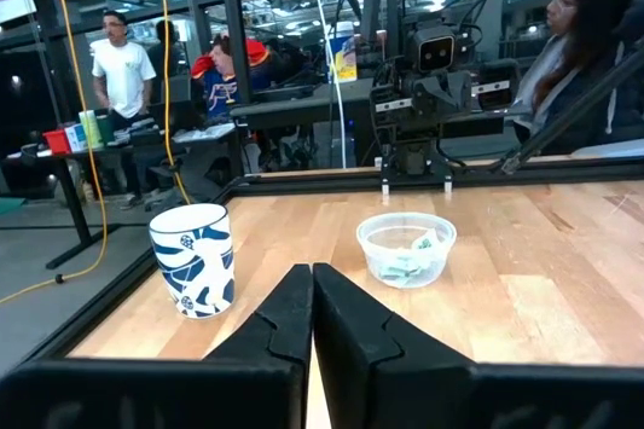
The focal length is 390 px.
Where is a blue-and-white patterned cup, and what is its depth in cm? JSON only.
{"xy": [192, 260], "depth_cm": 39.1}
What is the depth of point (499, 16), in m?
3.276
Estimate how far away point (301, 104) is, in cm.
110.2
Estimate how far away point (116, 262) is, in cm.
273.8
